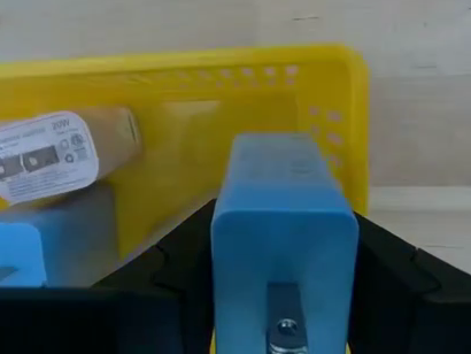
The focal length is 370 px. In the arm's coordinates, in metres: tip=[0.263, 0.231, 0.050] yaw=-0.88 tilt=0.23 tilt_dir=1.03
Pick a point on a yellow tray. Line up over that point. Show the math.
Yellow tray: pixel (205, 95)
Where the gripper would land: (272, 215)
Error right in the picture: about -0.029 m
Error up in the picture: about 0.036 m
Picture right, in the arm's axes = (cos(yaw), sin(yaw)) = (cos(-0.88), sin(-0.88)) = (0.637, -0.771)
Picture up, in the arm's axes = (-sin(yaw), cos(yaw)) = (0.771, 0.637)
Move = error right * picture right + error up * picture up = -0.029 * (0.637, -0.771) + 0.036 * (0.771, 0.637) = (0.009, 0.045) m
Goal = tip + move = (0.263, 0.231) + (0.009, 0.045) = (0.272, 0.276) m
Distance to move = sqrt(0.009^2 + 0.045^2) = 0.046 m
Lined up already (within 0.02 m)? 0.046 >= 0.02, so no
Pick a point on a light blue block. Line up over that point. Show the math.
Light blue block: pixel (284, 223)
Where the gripper would land: (272, 215)
Error right in the picture: about 0.001 m
Error up in the picture: about 0.011 m, ignoring height (the point only appears below the landing spot because of the viewpoint)
Picture right, in the arm's axes = (cos(yaw), sin(yaw)) = (cos(-0.88), sin(-0.88)) = (0.637, -0.771)
Picture up, in the arm's axes = (-sin(yaw), cos(yaw)) = (0.771, 0.637)
Move = error right * picture right + error up * picture up = 0.001 * (0.637, -0.771) + 0.011 * (0.771, 0.637) = (0.009, 0.006) m
Goal = tip + move = (0.263, 0.231) + (0.009, 0.006) = (0.272, 0.237) m
Distance to move = sqrt(0.009^2 + 0.006^2) = 0.011 m
Lined up already (within 0.02 m)? 0.011 < 0.02, so yes
